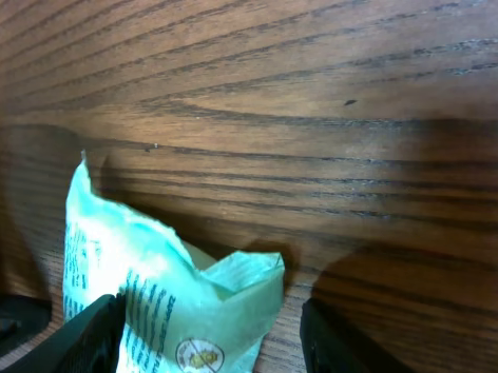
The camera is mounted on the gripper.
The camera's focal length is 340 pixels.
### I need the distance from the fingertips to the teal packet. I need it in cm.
1.0

